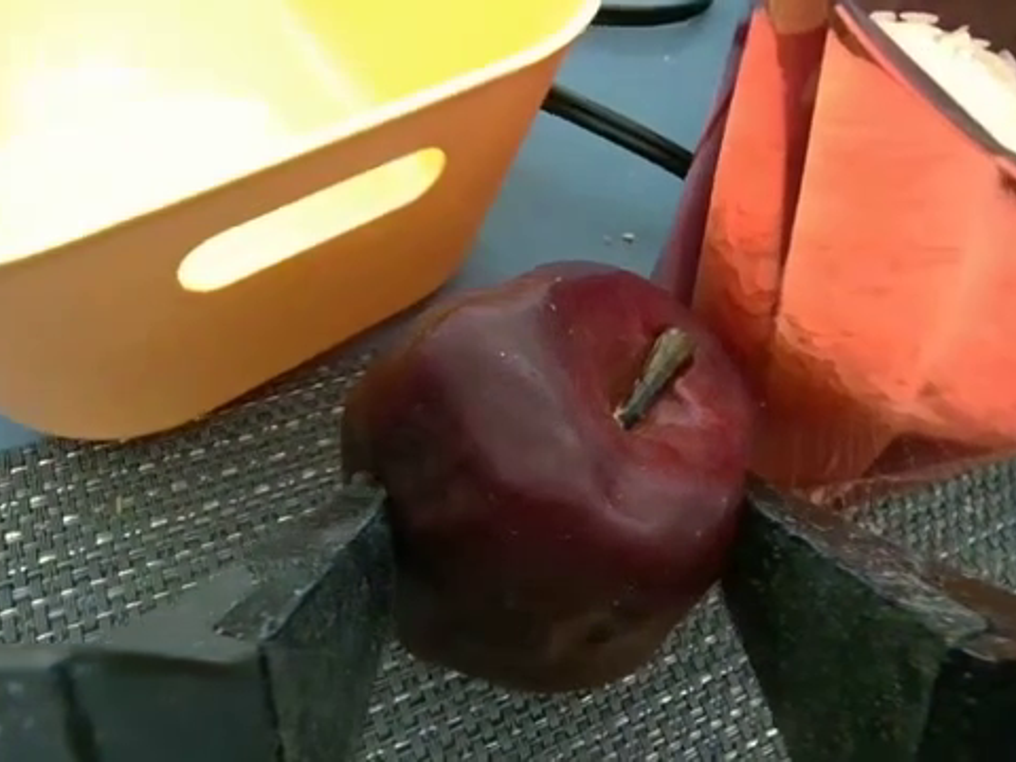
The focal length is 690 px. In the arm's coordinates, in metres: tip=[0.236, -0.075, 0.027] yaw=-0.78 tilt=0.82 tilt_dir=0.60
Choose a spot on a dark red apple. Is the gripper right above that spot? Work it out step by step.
Dark red apple: at (547, 498)
Where the gripper would land: (553, 507)
Offset right in the picture ≈ -0.008 m
Offset up in the picture ≈ -0.006 m
Picture right, in the arm's axes = (cos(yaw), sin(yaw)) = (cos(-0.78), sin(-0.78)) = (0.711, -0.703)
Picture up, in the arm's axes = (-sin(yaw), cos(yaw)) = (0.703, 0.711)
Move = offset right × picture right + offset up × picture up = -0.008 × (0.711, -0.703) + (-0.006) × (0.703, 0.711) = (-0.010, 0.001) m
New position = tip + move = (0.236, -0.075) + (-0.010, 0.001) = (0.226, -0.074) m
Length of the move = √((-0.010)² + 0.001²) = 0.010 m
Lined up (within 0.02 m)? 0.010 < 0.02, so yes
